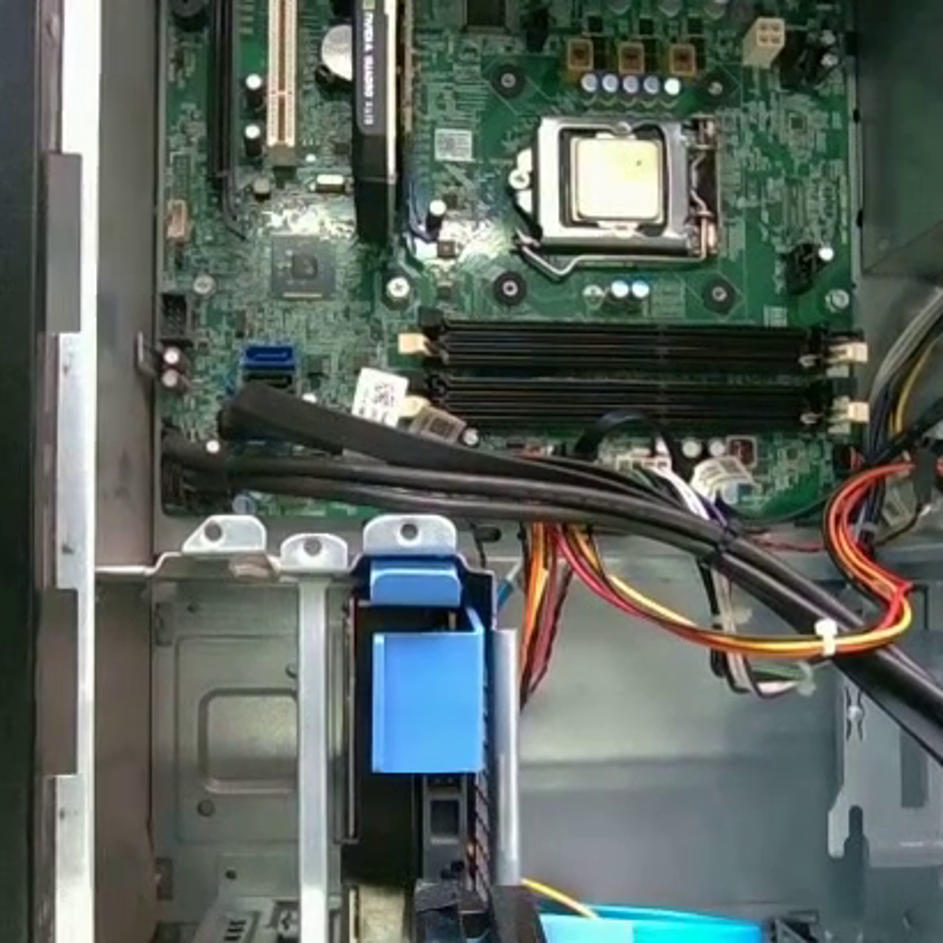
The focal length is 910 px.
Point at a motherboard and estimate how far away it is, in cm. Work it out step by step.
Location: (484, 224)
Edges: (162, 257), (849, 257)
Apparent size = 849 − 162 = 687 px
True size ≈ 24.4 cm
Distance from the camera = focal length × true size ÷ apparent size = 910 × 24.4 ÷ 687 = 32.3 cm
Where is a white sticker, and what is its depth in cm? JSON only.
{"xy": [378, 389], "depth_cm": 24.4}
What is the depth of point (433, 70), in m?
0.32
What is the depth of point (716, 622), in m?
0.27
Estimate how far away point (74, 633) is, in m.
0.16
